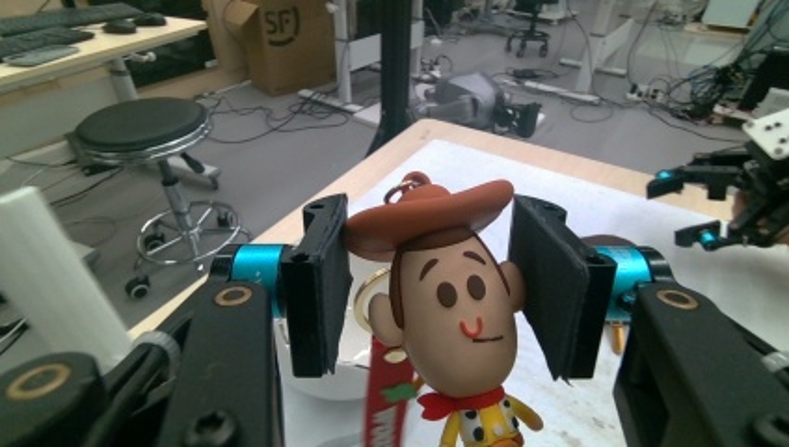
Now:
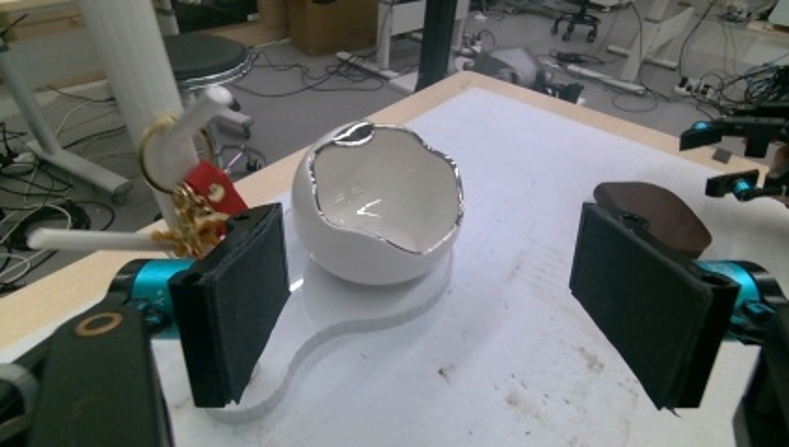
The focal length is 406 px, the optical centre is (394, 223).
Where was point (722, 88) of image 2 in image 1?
[670, 91]
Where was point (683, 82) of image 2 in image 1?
[634, 89]
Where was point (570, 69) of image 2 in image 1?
[527, 86]
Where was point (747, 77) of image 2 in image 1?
[690, 79]
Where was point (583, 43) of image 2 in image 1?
[536, 58]
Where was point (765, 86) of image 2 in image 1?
[708, 86]
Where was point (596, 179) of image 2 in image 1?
hidden
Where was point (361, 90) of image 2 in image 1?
[327, 126]
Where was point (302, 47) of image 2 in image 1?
[263, 88]
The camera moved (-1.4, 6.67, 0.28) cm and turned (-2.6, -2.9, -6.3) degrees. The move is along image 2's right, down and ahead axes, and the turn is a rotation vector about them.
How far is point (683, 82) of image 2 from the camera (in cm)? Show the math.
Same point in image 1: (634, 89)
Lens distortion: small
With the camera's turn undone = (634, 89) rotated by (2.6, 2.9, 6.3) degrees = (682, 93)
Disparity in y = 93 - 82 = 11 px
Pixels from centre = 93 - 223 = -130 px
Depth = (focal length * move down - pixels from centre * move ahead) / disparity = (406 * 6.67 - (-130) * 0.28) / 11 = (2708.02 - (-36.4)) / 11 = 2744.42 / 11 = 249.5 cm
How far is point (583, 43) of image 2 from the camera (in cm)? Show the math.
Same point in image 1: (536, 58)
Lens distortion: small
With the camera's turn undone = (536, 58) rotated by (2.6, 2.9, 6.3) degrees = (582, 51)
Disparity in y = 51 - 43 = 8 px, too small to triangulate
Depth by eye ≈ 307.0 cm
